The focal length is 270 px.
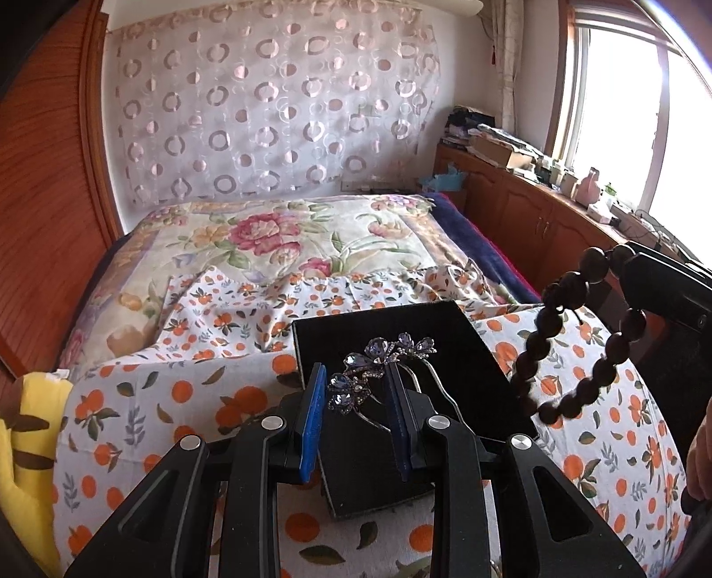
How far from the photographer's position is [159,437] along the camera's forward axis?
152mm

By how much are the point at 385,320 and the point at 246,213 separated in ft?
3.43

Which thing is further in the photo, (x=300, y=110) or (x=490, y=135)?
(x=300, y=110)

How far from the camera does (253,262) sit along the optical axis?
800 millimetres

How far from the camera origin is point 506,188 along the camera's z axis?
134.1 centimetres

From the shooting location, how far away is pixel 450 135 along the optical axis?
1742mm

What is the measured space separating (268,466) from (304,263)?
0.77m

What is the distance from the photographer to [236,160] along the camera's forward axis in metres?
1.55

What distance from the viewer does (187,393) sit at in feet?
0.61

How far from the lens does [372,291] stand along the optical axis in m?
0.72

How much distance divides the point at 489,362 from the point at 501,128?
2.06 m

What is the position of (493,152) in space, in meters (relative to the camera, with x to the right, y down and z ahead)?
(0.863, -0.944, 1.371)

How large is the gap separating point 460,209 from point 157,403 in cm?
190.8

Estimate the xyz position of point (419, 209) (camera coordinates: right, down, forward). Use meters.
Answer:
(0.297, -0.433, 1.194)

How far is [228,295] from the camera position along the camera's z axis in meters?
0.66

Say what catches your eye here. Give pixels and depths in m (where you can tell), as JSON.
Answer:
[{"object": "bed", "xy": [266, 235], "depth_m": 0.918}, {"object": "jewelled hairpin", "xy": [378, 369]}, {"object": "black tray", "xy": [467, 351], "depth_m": 0.188}]

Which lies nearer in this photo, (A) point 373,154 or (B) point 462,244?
(B) point 462,244

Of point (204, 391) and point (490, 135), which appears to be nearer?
point (204, 391)
